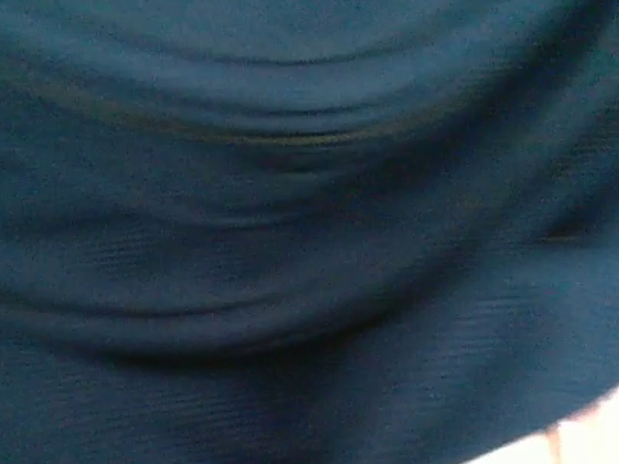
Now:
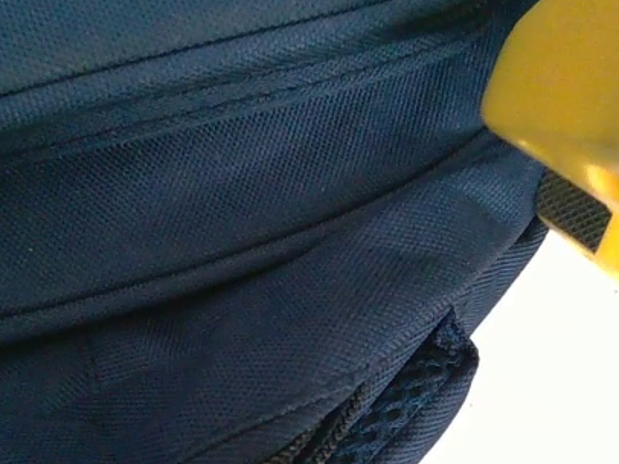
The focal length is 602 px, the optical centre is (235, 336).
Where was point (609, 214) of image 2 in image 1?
out of view
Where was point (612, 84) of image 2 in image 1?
out of view
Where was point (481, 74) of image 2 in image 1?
out of view
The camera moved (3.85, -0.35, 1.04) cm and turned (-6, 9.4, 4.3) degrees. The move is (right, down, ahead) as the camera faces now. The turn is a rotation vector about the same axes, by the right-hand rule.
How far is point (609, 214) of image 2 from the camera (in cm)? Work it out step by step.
In image 1: out of view, so can't triangulate
Depth ~ 11.4 cm
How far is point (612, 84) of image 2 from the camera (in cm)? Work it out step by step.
In image 1: out of view, so can't triangulate
Depth ~ 6.3 cm
